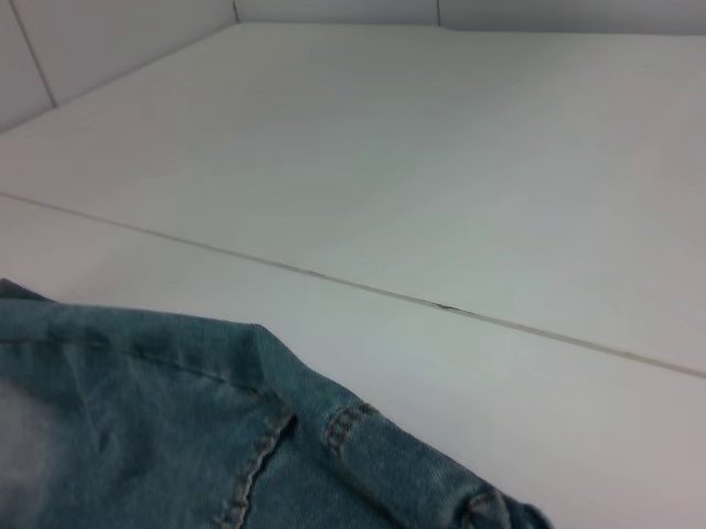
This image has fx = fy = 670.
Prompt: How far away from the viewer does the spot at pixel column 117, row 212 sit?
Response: around 65.2 cm

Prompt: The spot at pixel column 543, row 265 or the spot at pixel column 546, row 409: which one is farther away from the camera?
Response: the spot at pixel column 543, row 265

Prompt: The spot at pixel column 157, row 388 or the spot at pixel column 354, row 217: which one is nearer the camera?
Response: the spot at pixel column 157, row 388

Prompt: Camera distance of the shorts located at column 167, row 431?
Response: around 37.8 cm

